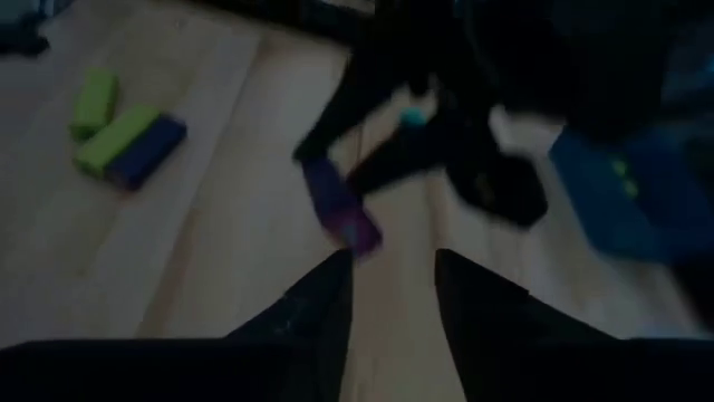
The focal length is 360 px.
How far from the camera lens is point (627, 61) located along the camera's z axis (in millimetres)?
120

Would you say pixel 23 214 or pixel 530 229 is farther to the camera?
pixel 530 229

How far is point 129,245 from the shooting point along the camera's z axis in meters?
0.253

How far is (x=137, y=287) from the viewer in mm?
238

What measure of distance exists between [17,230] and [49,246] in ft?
0.077

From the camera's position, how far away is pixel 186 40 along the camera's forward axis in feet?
1.308

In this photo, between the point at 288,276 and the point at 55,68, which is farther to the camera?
the point at 55,68

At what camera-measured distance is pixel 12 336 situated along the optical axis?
20.4 cm

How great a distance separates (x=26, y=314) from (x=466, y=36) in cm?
28.7

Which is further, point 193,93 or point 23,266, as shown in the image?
point 193,93

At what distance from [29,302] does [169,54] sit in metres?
0.270

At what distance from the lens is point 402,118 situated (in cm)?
42.1

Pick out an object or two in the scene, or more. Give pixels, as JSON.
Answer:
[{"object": "purple block", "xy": [341, 214]}]

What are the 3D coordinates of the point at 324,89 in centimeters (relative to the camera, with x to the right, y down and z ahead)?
(-4.3, -13.1, 41.9)

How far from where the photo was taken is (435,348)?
0.900 ft

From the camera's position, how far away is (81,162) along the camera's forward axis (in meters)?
0.265

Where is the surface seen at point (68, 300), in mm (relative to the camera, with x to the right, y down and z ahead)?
(-182, 61, 222)

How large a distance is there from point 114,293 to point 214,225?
0.079 m
